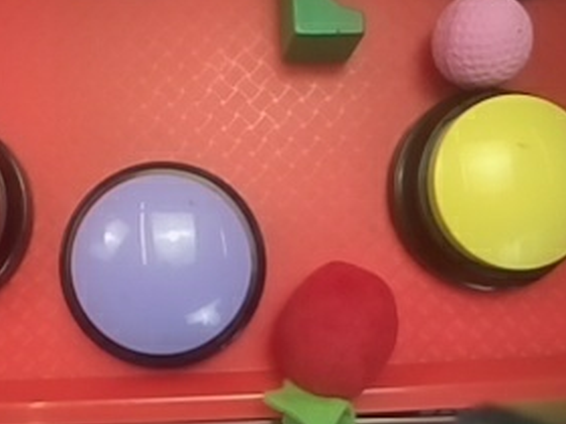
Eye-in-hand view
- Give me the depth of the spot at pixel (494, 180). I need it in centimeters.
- Depth: 27.7 cm.
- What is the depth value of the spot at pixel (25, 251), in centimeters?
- Close to 27.9 cm.
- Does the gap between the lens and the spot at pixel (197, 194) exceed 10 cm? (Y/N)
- Y
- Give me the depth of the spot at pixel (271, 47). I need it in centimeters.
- Approximately 30.8 cm.
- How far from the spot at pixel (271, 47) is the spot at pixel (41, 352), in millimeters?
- I get 170 mm.
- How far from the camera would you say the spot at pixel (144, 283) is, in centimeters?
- About 25.2 cm from the camera.
